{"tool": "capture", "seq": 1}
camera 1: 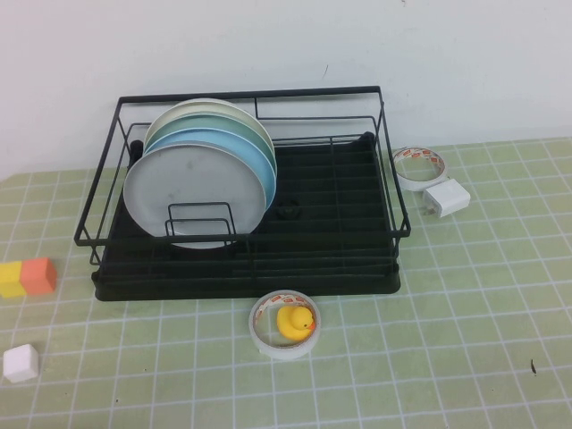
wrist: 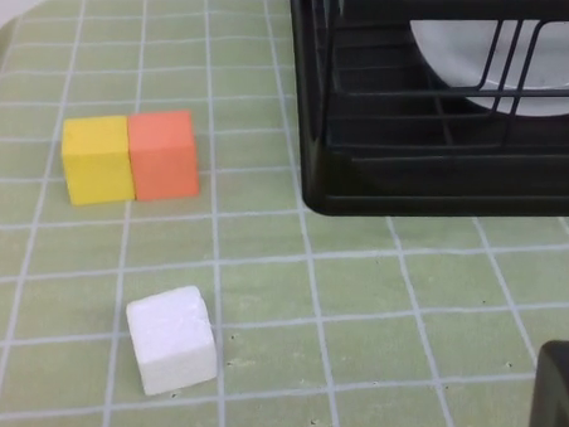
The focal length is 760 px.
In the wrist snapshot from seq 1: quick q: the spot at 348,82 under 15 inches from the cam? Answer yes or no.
no
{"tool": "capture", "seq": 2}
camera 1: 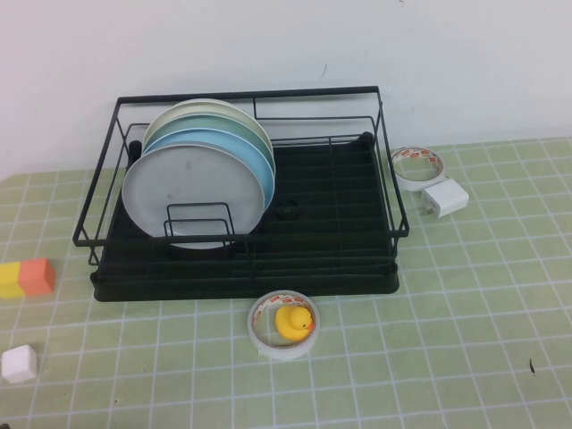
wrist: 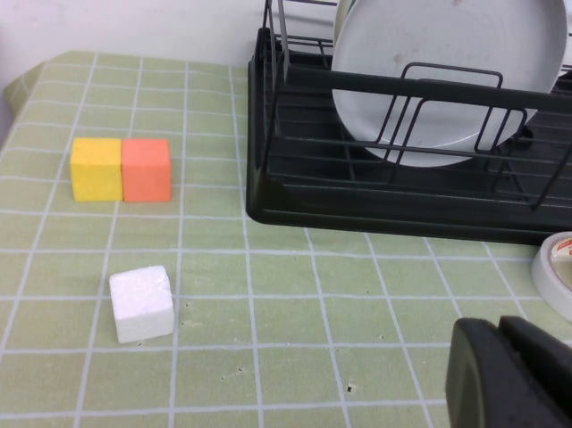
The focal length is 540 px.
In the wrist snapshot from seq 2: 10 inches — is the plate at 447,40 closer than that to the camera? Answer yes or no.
no
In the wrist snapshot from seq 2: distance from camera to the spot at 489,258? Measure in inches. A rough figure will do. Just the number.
18
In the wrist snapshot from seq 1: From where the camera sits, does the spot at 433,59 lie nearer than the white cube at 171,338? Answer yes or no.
no
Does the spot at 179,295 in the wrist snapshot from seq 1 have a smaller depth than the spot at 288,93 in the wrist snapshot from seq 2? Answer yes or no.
yes
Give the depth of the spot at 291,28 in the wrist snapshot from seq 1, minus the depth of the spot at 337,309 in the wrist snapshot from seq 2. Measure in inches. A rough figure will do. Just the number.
10
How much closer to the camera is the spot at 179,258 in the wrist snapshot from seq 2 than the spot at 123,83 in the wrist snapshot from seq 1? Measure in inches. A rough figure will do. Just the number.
7
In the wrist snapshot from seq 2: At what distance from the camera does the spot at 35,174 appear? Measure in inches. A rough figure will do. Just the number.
18
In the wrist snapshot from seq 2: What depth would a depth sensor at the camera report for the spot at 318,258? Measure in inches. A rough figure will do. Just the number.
17
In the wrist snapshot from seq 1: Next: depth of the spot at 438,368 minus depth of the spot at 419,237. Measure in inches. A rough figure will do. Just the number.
-3
